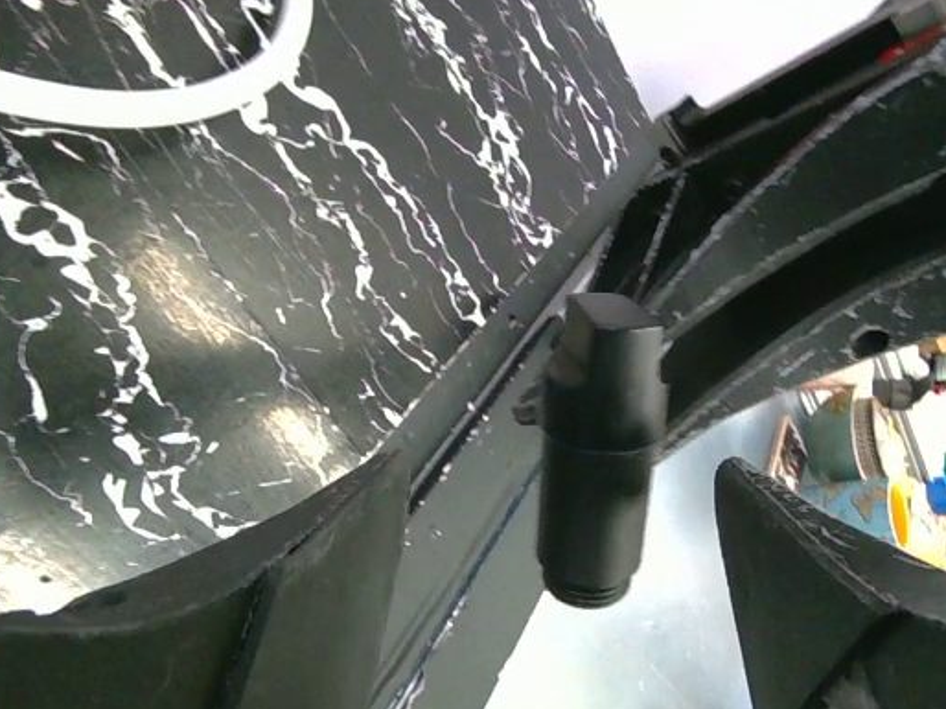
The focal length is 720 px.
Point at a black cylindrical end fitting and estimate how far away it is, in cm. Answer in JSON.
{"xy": [604, 404], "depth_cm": 13.3}
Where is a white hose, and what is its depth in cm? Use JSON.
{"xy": [26, 98], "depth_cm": 25.0}
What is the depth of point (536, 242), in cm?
56.2
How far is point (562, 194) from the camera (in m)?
0.60
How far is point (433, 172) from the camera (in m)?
0.48
